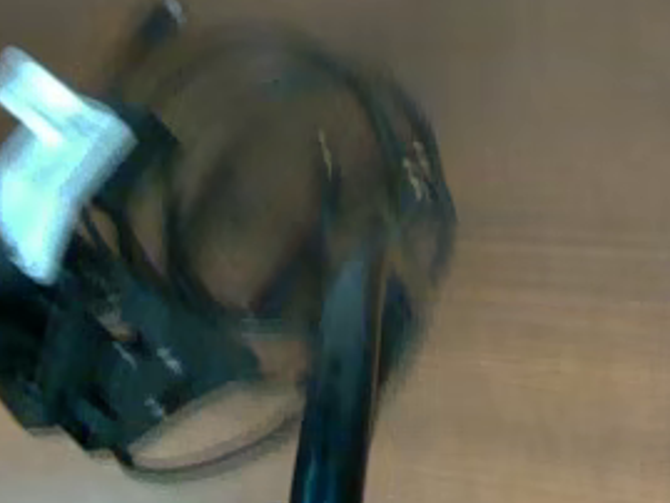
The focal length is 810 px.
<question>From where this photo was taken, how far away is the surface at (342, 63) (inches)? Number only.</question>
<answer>16.5</answer>
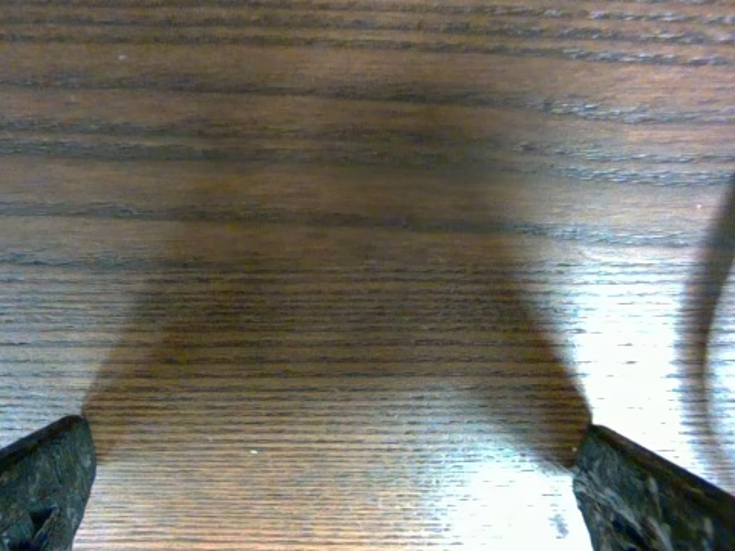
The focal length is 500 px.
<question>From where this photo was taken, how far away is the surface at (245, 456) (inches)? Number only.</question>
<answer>3.8</answer>
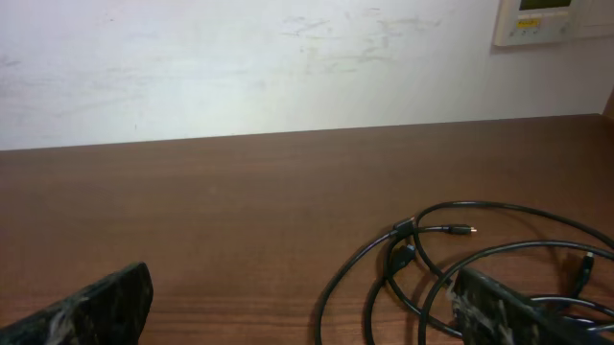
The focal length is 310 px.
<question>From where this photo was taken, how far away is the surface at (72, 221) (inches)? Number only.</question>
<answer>16.4</answer>
